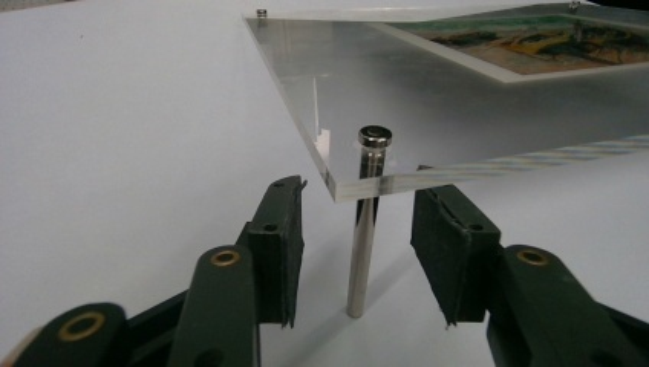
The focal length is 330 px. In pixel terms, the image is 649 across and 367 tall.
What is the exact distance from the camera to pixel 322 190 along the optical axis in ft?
0.504

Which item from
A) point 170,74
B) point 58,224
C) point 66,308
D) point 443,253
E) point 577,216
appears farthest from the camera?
point 170,74

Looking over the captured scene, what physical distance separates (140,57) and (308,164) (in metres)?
0.144

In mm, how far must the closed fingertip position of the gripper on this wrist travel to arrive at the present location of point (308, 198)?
40

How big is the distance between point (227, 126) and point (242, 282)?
0.441ft

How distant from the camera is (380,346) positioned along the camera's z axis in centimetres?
11.0

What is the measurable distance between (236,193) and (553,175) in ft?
0.525

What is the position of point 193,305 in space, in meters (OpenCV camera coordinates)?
(-0.021, 0.019, 0.053)

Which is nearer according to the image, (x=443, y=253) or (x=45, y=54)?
(x=443, y=253)

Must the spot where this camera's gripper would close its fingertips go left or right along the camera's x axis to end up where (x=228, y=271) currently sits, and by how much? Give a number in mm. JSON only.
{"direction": "left", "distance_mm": 27}

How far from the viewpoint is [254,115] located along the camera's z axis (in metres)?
0.185

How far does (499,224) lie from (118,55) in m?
0.246

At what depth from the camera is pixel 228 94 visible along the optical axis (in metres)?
0.197

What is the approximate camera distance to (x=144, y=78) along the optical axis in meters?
0.201

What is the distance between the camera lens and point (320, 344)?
110mm

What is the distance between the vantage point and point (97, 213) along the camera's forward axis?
13.6cm

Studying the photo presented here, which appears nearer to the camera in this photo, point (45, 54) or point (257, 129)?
point (257, 129)

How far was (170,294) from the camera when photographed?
117 millimetres

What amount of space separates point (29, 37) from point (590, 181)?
354 millimetres

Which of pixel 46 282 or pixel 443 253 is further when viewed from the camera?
pixel 46 282

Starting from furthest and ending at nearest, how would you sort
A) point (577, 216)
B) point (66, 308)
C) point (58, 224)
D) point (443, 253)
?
point (577, 216), point (58, 224), point (66, 308), point (443, 253)

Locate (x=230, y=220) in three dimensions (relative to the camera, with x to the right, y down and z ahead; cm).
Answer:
(-4.0, 1.6, 13.9)

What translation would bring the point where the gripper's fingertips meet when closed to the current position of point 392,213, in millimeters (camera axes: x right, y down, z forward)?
(21, 6, 34)

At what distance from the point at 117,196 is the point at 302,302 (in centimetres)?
9.3

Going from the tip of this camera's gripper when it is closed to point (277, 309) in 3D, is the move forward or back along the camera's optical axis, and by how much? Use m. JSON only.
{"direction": "back", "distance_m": 0.042}

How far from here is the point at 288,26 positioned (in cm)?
25.3

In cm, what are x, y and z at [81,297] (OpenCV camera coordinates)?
(-8.4, 3.9, 11.4)
